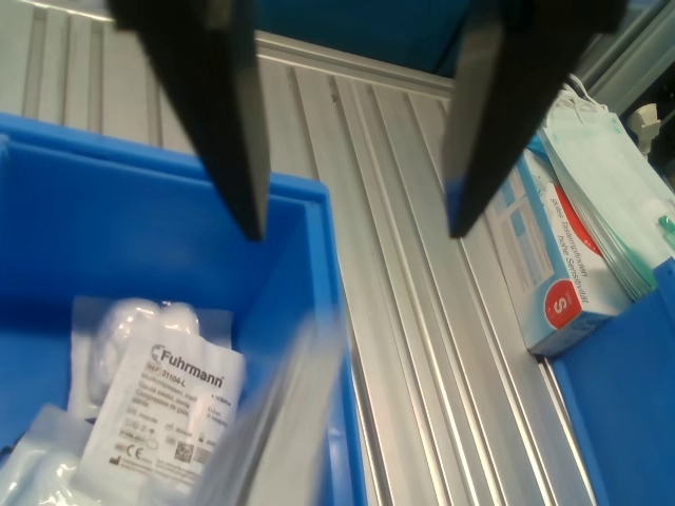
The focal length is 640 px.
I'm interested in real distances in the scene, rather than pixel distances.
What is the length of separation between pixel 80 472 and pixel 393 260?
0.272 m

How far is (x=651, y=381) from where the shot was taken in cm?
41.8

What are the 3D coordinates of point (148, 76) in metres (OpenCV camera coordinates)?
(-0.143, -0.128, 0.489)

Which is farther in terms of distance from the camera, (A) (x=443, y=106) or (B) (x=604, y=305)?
(A) (x=443, y=106)

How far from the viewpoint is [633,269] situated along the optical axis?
1.530 feet

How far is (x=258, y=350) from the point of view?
340mm

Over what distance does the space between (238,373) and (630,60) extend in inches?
19.59

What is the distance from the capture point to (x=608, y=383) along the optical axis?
44.8cm

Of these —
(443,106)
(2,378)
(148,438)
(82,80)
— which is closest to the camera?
(148,438)

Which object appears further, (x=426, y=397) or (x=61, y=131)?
(x=426, y=397)

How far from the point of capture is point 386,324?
1.460ft

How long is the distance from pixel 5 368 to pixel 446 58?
55.7 cm

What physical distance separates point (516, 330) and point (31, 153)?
364mm

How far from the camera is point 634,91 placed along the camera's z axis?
63.1cm

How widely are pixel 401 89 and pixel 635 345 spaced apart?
32.1 centimetres

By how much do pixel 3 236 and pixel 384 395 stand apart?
23.6 centimetres

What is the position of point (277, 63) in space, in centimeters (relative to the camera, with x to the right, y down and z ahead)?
(-5.3, -16.0, 56.5)

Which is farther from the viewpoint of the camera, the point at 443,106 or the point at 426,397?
the point at 443,106

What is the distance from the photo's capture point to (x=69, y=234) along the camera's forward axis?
0.305 metres

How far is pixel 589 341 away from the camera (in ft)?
1.537

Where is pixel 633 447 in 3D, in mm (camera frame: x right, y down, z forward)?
(192, 131, 422)

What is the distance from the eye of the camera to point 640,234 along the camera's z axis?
1.585 feet

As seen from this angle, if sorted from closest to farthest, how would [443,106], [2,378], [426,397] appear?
[2,378]
[426,397]
[443,106]
